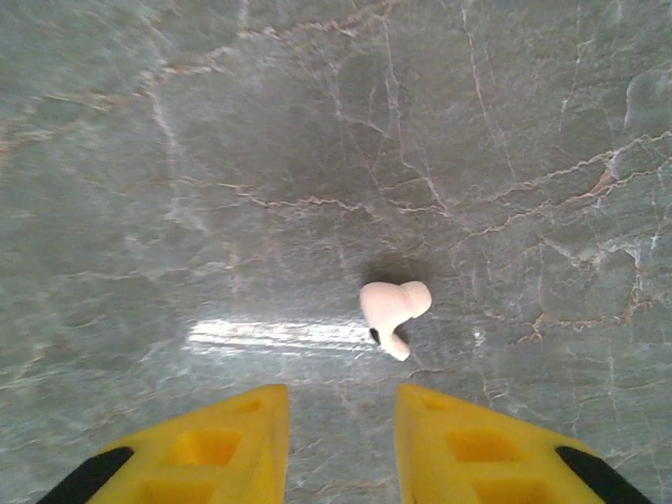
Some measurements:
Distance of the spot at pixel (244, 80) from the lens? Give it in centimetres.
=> Depth: 11.9 cm.
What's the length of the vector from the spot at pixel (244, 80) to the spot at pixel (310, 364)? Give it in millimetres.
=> 100 mm or so.
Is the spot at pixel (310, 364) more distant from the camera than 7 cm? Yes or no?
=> yes
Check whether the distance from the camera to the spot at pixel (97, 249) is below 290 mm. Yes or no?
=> yes
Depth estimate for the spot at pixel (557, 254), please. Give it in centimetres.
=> Around 13.4 cm.
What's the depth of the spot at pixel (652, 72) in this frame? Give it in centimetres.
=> 11.4 cm or so.
